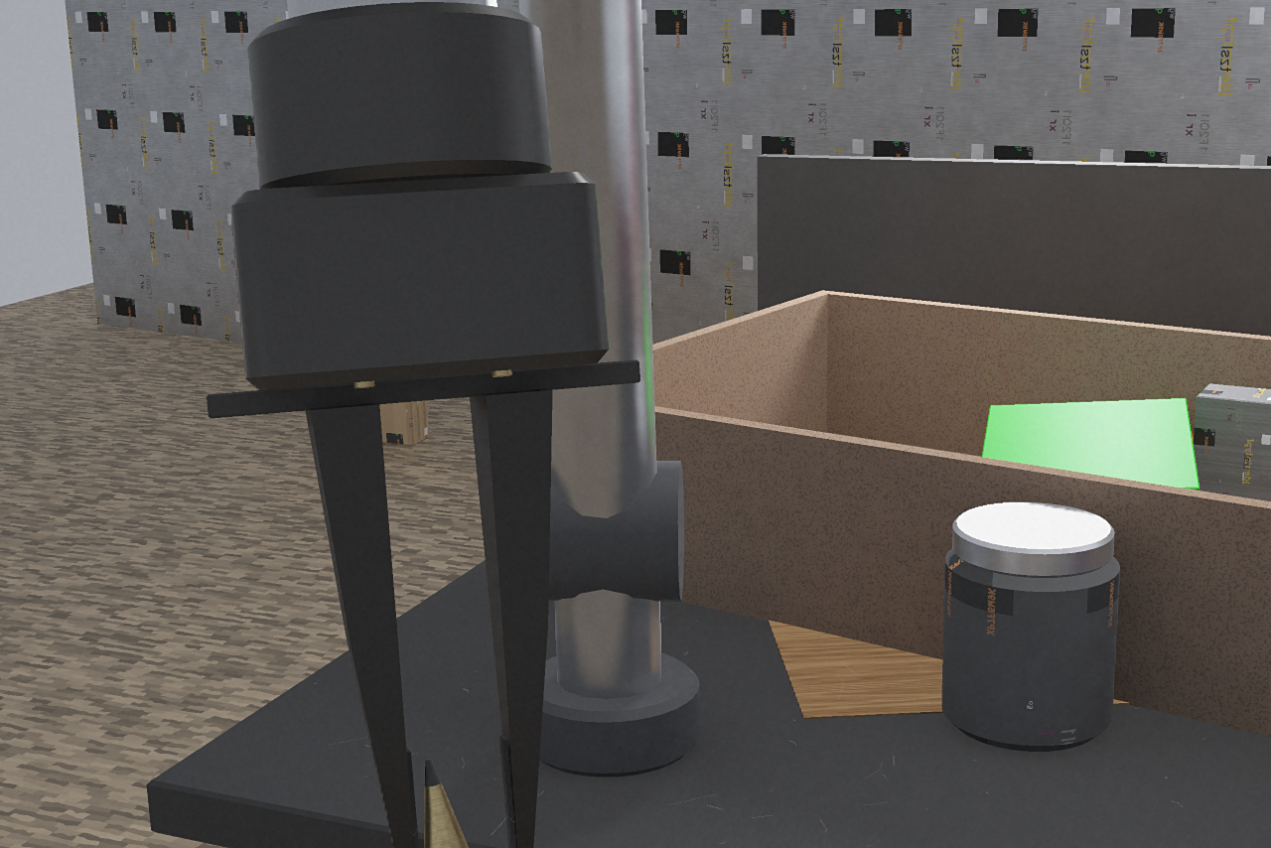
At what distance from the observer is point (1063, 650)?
34.08 inches

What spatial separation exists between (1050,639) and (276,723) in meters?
0.40

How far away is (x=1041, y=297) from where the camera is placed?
1.58m

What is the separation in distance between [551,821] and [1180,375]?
670 mm

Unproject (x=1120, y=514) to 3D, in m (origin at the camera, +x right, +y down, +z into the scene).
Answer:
(0.252, 0.047, 0.919)

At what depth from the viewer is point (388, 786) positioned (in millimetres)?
451

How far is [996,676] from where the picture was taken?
876 mm

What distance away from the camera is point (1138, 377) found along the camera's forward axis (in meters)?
1.30

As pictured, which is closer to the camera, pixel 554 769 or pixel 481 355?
pixel 481 355

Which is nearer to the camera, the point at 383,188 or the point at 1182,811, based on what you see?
the point at 383,188

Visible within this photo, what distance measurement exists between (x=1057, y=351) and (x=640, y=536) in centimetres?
59.5

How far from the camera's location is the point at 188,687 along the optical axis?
9.613 ft

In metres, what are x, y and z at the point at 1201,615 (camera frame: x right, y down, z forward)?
(0.290, 0.098, 0.905)

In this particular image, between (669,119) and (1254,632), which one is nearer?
(1254,632)

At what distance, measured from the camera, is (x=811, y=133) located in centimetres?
433.8

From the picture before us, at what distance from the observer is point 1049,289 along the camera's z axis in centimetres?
158.0

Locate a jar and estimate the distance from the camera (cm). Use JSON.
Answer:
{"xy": [1030, 626], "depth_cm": 86.3}

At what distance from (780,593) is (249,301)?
674 millimetres
